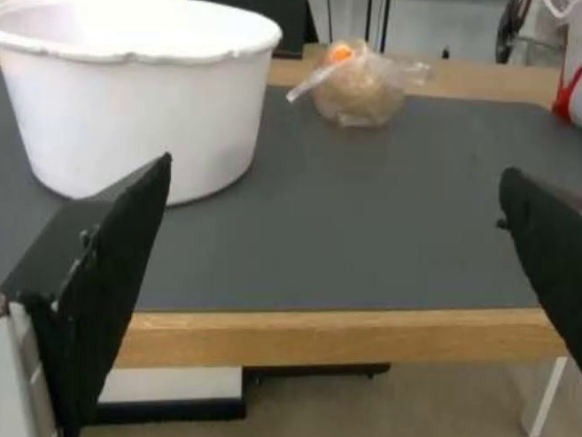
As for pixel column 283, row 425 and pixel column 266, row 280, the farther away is pixel column 283, row 425.
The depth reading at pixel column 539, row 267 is 10.4 cm.
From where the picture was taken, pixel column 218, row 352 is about 25.1 cm away.
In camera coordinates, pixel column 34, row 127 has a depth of 29.7 cm.
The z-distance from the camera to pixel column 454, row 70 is 76.2 cm.
